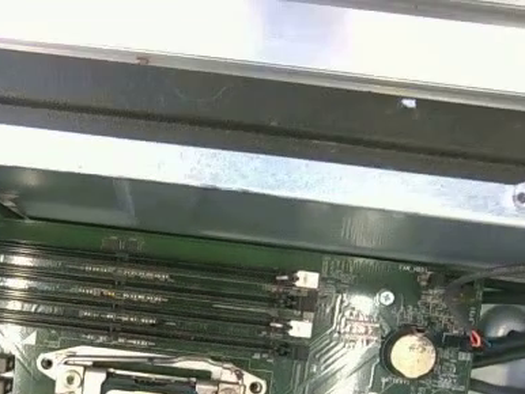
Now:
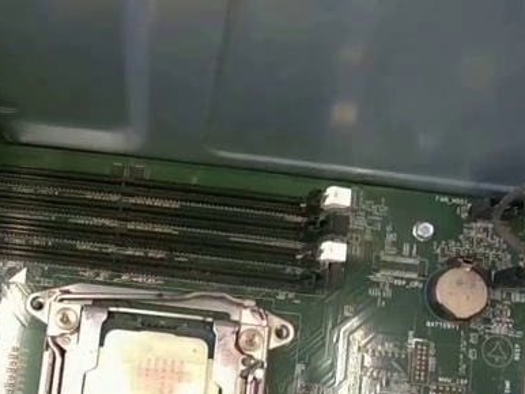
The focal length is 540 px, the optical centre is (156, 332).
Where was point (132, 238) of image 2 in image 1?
[127, 307]
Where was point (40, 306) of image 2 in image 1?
[49, 365]
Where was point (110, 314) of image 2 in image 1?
[109, 375]
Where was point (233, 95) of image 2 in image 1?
[211, 216]
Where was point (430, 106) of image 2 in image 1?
[382, 233]
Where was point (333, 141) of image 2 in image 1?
[303, 236]
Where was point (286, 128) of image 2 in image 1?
[260, 228]
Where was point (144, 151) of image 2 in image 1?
[138, 226]
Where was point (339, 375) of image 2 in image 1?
out of view
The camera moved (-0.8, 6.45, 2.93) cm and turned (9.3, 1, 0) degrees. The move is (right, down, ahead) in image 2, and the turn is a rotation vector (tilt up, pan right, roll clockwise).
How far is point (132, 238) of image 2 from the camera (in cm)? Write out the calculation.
In image 1: (127, 307)
Lens distortion: small
Corrected for the turn = (127, 307) rotated by (-9.3, -1, 0) degrees = (117, 395)
Disparity in y = 395 - 238 = 157 px
Pixels from centre = 395 - 332 = 63 px
Depth = (focal length · move down - pixels from centre · move ahead) / disparity = (540 · 6.45 - 63 · 2.93) / 157 = (3483 - 184.59) / 157 = 3298.41 / 157 = 21.0 cm
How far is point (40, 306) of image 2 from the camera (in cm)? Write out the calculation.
In image 1: (49, 365)
Lens distortion: small
Corrected for the turn = (49, 365) rotated by (-9.3, -1, 0) degrees = (36, 455)
Disparity in y = 455 - 306 = 149 px
Pixels from centre = 455 - 332 = 123 px
Depth = (focal length · move down - pixels from centre · move ahead) / disparity = (540 · 6.45 - 123 · 2.93) / 149 = (3483 - 360.39) / 149 = 3122.61 / 149 = 21.0 cm
